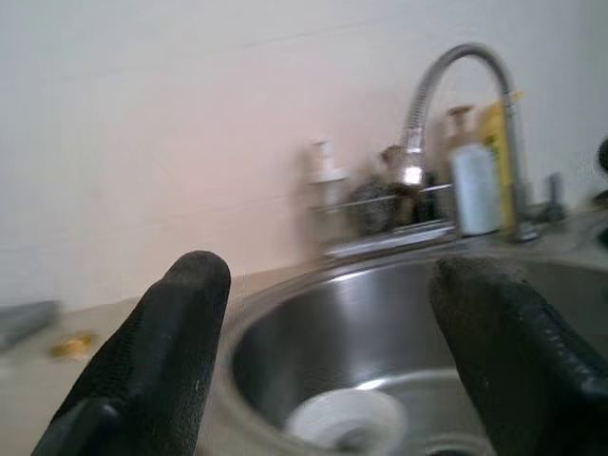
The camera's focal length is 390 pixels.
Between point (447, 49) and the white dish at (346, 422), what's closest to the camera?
Going with the white dish at (346, 422).

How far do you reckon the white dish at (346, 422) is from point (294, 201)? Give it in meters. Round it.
Just about 0.32 meters.

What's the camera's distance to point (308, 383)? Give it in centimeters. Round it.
About 45 centimeters from the camera.

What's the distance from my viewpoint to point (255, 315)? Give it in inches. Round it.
The camera is 17 inches from point (255, 315).

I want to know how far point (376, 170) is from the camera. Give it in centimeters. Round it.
62 centimeters from the camera.

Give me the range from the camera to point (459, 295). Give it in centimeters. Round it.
It's about 9 centimeters away.

